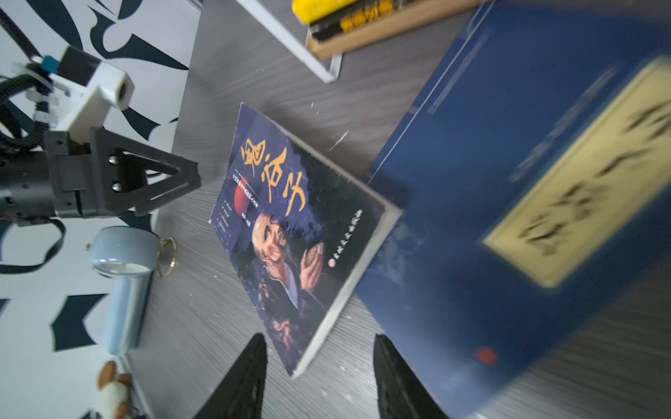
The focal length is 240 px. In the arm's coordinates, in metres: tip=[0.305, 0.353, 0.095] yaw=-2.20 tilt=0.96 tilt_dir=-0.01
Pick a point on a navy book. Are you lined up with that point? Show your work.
Navy book: at (508, 203)
Going straight down, the gripper lands at: (397, 322)
Error right in the image ≈ 0.065 m
Error up in the image ≈ 0.058 m
Image right, in the arm's axes = (cos(yaw), sin(yaw)) = (cos(-2.20), sin(-2.20)) = (-0.589, -0.808)
Image up, in the arm's axes = (-sin(yaw), cos(yaw)) = (0.808, -0.589)
Move = error right × image right + error up × image up = 0.065 × (-0.589, -0.808) + 0.058 × (0.808, -0.589) = (0.009, -0.087) m
Goal = tip + move = (0.305, 0.353) + (0.009, -0.087) = (0.314, 0.266) m
Distance to move = √(0.009² + (-0.087)²) = 0.087 m
Lined up (within 0.02 m)? 0.087 ≥ 0.02, so no
